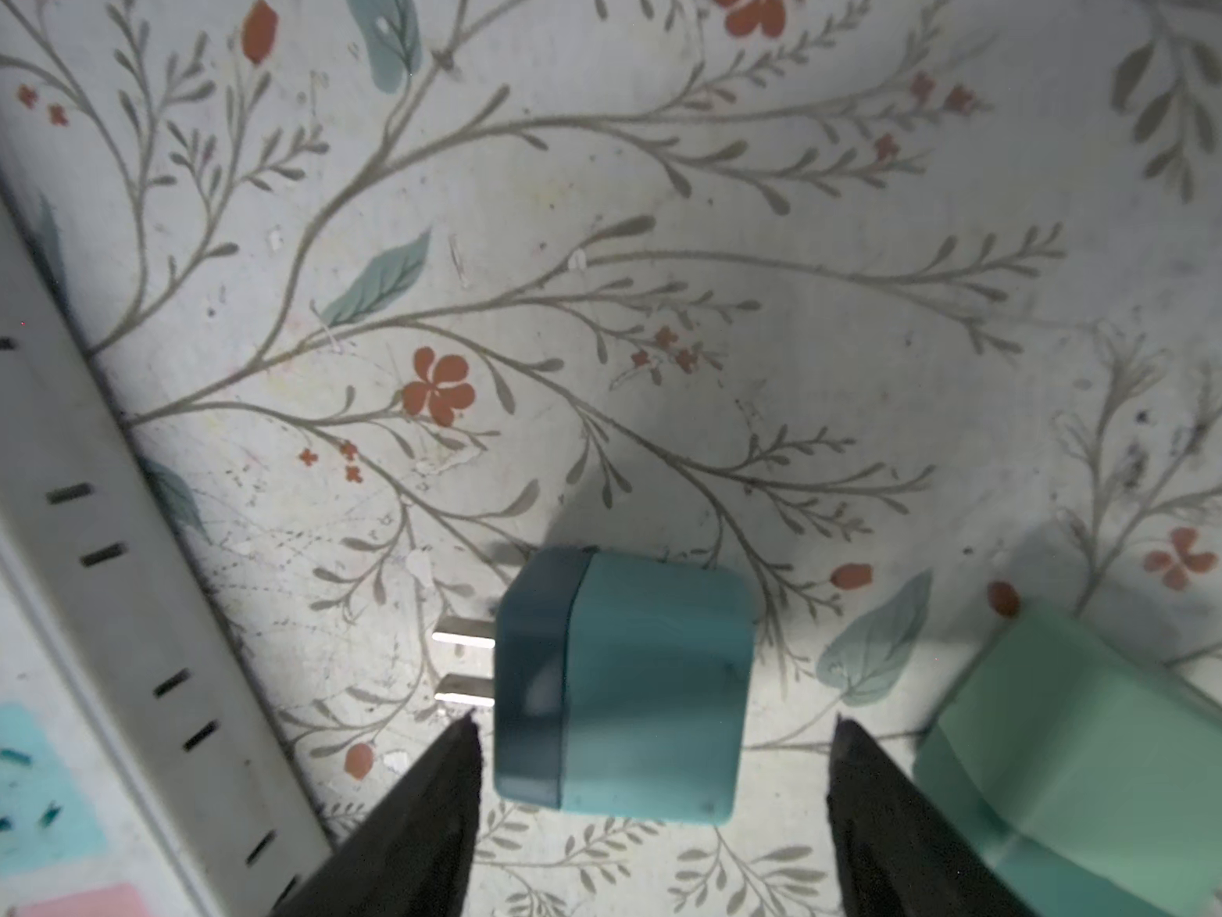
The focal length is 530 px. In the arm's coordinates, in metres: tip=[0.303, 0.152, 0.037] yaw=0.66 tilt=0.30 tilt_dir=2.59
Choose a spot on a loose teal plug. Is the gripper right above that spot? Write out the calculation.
Loose teal plug: at (630, 689)
Going straight down, the gripper lands at: (649, 747)
Gap right in the picture ≈ -0.003 m
Gap up in the picture ≈ 0.011 m
Picture right, in the arm's axes = (cos(yaw), sin(yaw)) = (cos(0.66), sin(0.66)) = (0.790, 0.613)
Picture up, in the arm's axes = (-sin(yaw), cos(yaw)) = (-0.613, 0.790)
Move = gap right × picture right + gap up × picture up = -0.003 × (0.790, 0.613) + 0.011 × (-0.613, 0.790) = (-0.009, 0.007) m
New position = tip + move = (0.303, 0.152) + (-0.009, 0.007) = (0.294, 0.159) m
Distance to move = √((-0.009)² + 0.007²) = 0.011 m
Lined up (within 0.02 m)? 0.011 < 0.02, so yes
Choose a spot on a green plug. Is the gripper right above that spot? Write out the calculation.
Green plug: at (1102, 771)
Going straight down, the gripper lands at: (649, 747)
Gap right in the picture ≈ 0.075 m
Gap up in the picture ≈ 0.002 m
Picture right, in the arm's axes = (cos(yaw), sin(yaw)) = (cos(0.66), sin(0.66)) = (0.790, 0.613)
Picture up, in the arm's axes = (-sin(yaw), cos(yaw)) = (-0.613, 0.790)
Move = gap right × picture right + gap up × picture up = 0.075 × (0.790, 0.613) + 0.002 × (-0.613, 0.790) = (0.058, 0.048) m
New position = tip + move = (0.303, 0.152) + (0.058, 0.048) = (0.361, 0.200) m
Distance to move = √(0.058² + 0.048²) = 0.075 m
Lined up (within 0.02 m)? 0.075 ≥ 0.02, so no
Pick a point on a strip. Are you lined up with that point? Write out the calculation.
Strip: at (55, 495)
Going straight down, the gripper lands at: (649, 747)
Gap right in the picture ≈ -0.118 m
Gap up in the picture ≈ 0.039 m
Picture right, in the arm's axes = (cos(yaw), sin(yaw)) = (cos(0.66), sin(0.66)) = (0.790, 0.613)
Picture up, in the arm's axes = (-sin(yaw), cos(yaw)) = (-0.613, 0.790)
Move = gap right × picture right + gap up × picture up = -0.118 × (0.790, 0.613) + 0.039 × (-0.613, 0.790) = (-0.117, -0.042) m
New position = tip + move = (0.303, 0.152) + (-0.117, -0.042) = (0.186, 0.110) m
Distance to move = √((-0.117)² + (-0.042)²) = 0.124 m
Lined up (within 0.02 m)? 0.124 ≥ 0.02, so no
